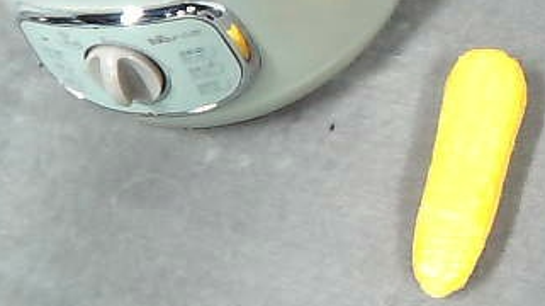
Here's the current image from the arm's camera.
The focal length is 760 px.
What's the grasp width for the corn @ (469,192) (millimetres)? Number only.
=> 39
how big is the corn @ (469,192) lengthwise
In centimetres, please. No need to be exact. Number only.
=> 13
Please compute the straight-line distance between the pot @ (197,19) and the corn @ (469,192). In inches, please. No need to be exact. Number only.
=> 6
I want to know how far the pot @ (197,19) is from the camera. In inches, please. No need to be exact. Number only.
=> 14
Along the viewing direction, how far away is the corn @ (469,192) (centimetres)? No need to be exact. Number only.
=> 37
